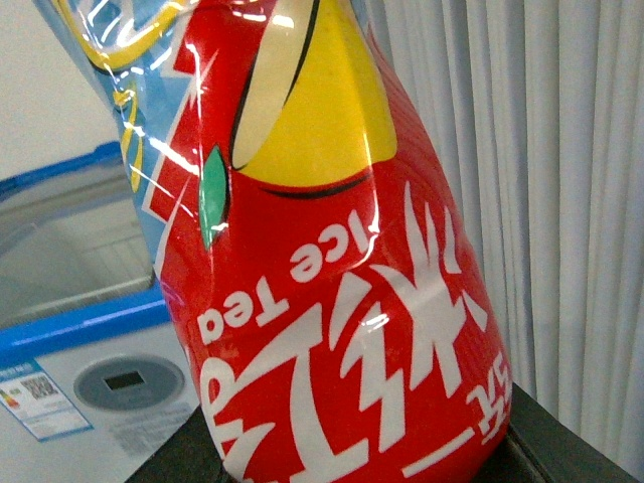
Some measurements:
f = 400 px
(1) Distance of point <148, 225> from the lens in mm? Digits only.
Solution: 67
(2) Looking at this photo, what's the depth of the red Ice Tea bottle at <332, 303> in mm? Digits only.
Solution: 60
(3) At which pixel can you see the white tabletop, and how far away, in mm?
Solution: not in view
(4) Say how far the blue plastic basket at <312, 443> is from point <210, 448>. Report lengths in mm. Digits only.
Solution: can't see any blue plastic basket
